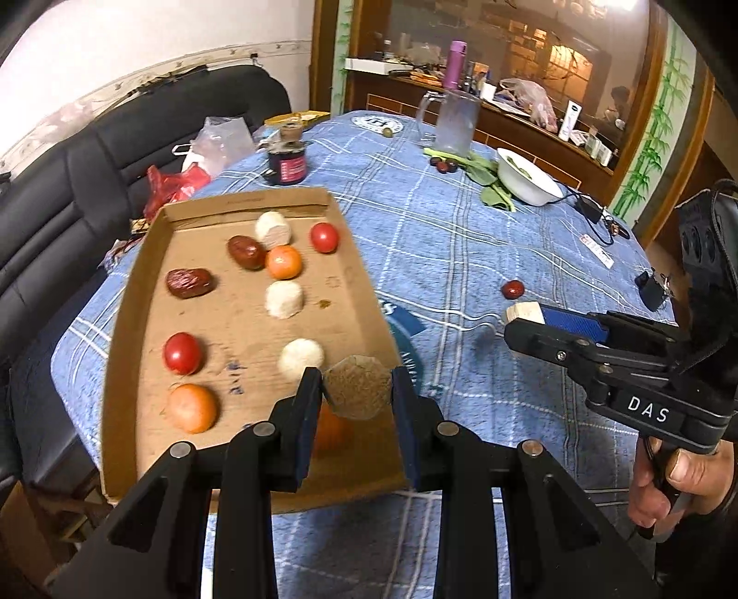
Question: Depth estimate for the point at [487, 203], please.
Answer: 407 millimetres

Question: How far does the point at [227, 454] lie from the point of view of this shot?
Answer: 64 millimetres

Question: depth check: the point at [423, 477] beyond the point at [577, 212]? Write 1 for yes and 0 for no.
Answer: 0

Question: Camera-to-point at [507, 223] range?
Answer: 377 millimetres

Question: Tell me the distance from the camera to the point at [405, 160].
Answer: 471 millimetres

Question: What depth does the camera see the point at [224, 349] at?
Answer: 204 millimetres

